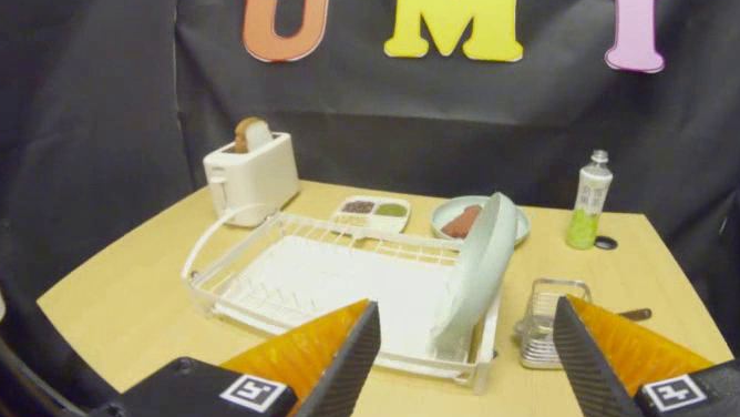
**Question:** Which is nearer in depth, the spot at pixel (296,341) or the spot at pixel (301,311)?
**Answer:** Looking at the spot at pixel (296,341) and the spot at pixel (301,311), the camera sits closer to the spot at pixel (296,341).

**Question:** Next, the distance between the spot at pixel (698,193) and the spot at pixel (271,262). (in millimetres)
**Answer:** distance from the spot at pixel (698,193) to the spot at pixel (271,262) is roughly 1083 mm

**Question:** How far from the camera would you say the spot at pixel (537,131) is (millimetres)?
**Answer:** From the viewpoint of this photo, the spot at pixel (537,131) is 797 mm away.

